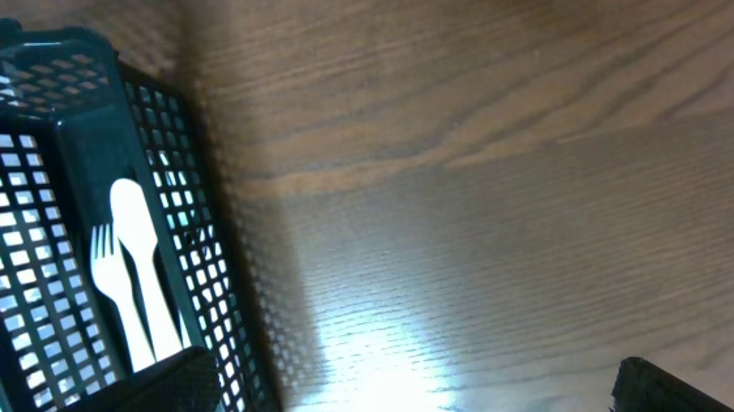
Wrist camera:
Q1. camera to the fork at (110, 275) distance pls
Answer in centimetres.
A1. 30.4cm.

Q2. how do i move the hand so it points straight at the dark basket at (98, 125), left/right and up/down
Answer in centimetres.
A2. Left 22.2cm, up 1.6cm.

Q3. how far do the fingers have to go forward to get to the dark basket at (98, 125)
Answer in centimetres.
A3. 22.5cm.

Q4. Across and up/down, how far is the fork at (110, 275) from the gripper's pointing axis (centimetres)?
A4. Left 22.0cm, down 8.5cm.

